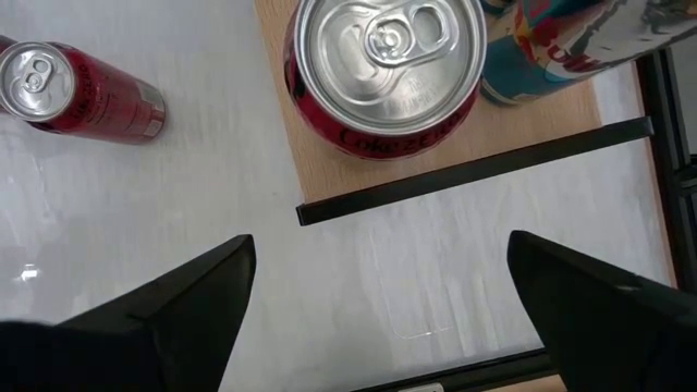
Is the separation between pixel (554,276) and the camera under 20cm? Format: JSON
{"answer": true}
In this picture, how far from the camera is pixel (20,122)? Use cm. Format: JSON
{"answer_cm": 37.3}
From this vantage point, how far off is pixel (107,33)? Use cm. Format: JSON
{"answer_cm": 37.0}
What's the range from the camera to pixel (574,22)? Use cm. Format: JSON
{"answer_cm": 13.1}
